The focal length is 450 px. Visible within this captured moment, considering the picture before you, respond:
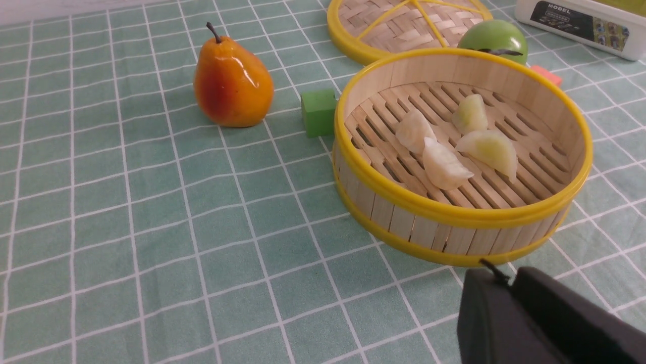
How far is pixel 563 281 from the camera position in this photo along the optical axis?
1.220 feet

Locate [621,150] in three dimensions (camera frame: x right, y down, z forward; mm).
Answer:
(316, -40, 490)

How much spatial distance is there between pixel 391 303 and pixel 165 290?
174 mm

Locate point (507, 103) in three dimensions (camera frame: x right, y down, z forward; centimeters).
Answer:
(18.6, -8.6, 46.8)

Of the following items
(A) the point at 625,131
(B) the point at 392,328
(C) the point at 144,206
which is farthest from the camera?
(A) the point at 625,131

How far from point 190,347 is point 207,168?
0.182 m

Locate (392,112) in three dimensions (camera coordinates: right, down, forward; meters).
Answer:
(0.067, -0.076, 0.458)

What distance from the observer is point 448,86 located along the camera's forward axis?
480 millimetres

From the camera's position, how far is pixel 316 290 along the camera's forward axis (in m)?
0.357

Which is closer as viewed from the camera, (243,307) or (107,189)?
(243,307)

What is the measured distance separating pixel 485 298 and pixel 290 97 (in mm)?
457

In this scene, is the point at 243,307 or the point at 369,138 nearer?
the point at 243,307

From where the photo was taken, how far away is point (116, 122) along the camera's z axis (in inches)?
19.40

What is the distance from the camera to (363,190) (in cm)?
36.5

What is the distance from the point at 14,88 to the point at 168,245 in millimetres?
320

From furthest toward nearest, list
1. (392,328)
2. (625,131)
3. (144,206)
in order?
(625,131), (144,206), (392,328)

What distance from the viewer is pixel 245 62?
0.443 m

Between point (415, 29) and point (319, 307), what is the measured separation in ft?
1.292

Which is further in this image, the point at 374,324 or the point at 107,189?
the point at 107,189

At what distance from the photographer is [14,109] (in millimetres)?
505

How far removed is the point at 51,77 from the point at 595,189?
2.017ft

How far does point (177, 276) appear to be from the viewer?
362 mm

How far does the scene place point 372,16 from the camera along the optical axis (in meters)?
0.602
